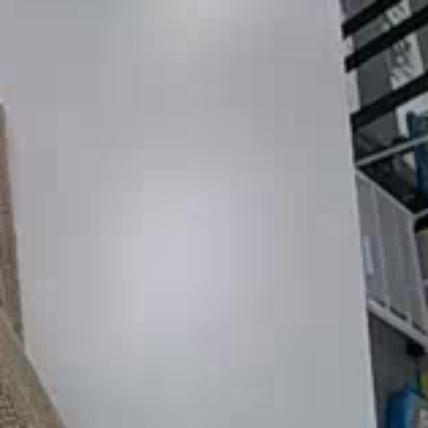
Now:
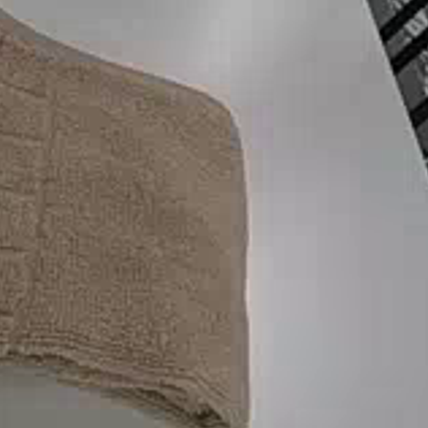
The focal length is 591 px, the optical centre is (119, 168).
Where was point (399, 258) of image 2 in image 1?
[294, 339]
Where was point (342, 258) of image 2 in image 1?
[217, 342]
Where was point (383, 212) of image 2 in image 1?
[289, 273]
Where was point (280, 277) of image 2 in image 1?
[118, 375]
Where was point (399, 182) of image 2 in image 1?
[319, 231]
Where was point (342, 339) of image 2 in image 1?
out of view
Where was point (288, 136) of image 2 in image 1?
[190, 163]
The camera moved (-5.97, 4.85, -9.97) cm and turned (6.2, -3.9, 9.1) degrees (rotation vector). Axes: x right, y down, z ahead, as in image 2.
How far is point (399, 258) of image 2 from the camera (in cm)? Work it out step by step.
Same point in image 1: (294, 339)
Lens distortion: small
Corrected for the turn = (294, 339) rotated by (-6.2, 3.9, -9.1) degrees = (378, 380)
Parallax in y = 380 − 258 = 122 px
Pixels from centre = 380 − 168 = 212 px
Depth = (focal length × move down − pixels from centre × move ahead) ÷ parallax = (591 × 4.85 − 212 × (-9.97)) ÷ 122 = (2866.35 − (-2113.64)) ÷ 122 = 4979.99 ÷ 122 = 40.8 cm
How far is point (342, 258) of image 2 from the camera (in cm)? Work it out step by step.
Same point in image 1: (217, 342)
Lens distortion: small
Corrected for the turn = (217, 342) rotated by (-6.2, 3.9, -9.1) degrees = (296, 395)
Parallax in y = 395 − 258 = 137 px
Pixels from centre = 395 − 168 = 227 px
Depth = (focal length × move down − pixels from centre × move ahead) ÷ parallax = (591 × 4.85 − 227 × (-9.97)) ÷ 137 = (2866.35 − (-2263.19)) ÷ 137 = 5129.54 ÷ 137 = 37.4 cm
